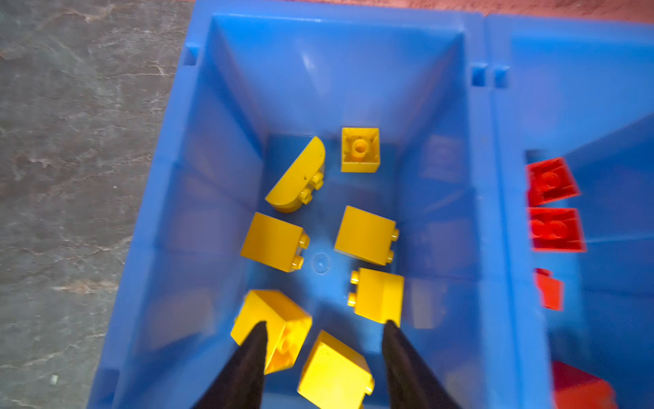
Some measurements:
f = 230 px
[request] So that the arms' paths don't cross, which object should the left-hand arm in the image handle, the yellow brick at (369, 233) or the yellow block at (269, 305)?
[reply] the yellow block
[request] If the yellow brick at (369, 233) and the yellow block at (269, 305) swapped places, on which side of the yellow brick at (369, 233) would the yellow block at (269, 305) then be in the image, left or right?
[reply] right
